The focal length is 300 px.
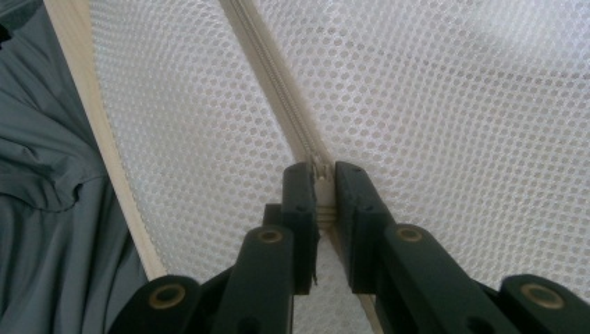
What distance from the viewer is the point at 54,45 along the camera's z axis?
0.807ft

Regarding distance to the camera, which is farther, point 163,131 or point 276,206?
point 163,131

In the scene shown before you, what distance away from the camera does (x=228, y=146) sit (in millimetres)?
132

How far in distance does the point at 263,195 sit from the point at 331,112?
0.152ft

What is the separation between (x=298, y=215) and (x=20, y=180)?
0.25 m

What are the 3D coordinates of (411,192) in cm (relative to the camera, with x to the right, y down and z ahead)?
(5.1, 1.1, 13.1)

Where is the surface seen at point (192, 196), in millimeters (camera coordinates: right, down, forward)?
(-47, 14, 138)

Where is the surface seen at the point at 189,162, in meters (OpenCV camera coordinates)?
(-0.049, -0.002, 0.141)

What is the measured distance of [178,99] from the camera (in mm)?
147

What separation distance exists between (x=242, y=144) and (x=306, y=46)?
2.12 inches

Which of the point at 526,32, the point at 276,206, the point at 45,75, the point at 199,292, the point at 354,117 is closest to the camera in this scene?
the point at 199,292

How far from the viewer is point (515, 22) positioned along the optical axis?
152 millimetres

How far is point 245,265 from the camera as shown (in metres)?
0.06

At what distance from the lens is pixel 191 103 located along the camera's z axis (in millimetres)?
143

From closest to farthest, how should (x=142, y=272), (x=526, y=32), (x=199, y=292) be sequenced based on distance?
(x=199, y=292) < (x=526, y=32) < (x=142, y=272)

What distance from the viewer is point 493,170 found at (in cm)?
14.9

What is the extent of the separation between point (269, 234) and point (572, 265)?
0.439 feet

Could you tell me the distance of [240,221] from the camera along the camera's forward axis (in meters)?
0.12

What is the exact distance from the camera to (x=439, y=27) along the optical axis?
0.488ft

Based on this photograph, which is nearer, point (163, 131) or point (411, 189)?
point (411, 189)

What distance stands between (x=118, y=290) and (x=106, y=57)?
14.8 centimetres

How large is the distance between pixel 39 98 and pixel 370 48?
0.842ft

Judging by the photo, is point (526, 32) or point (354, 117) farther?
point (526, 32)
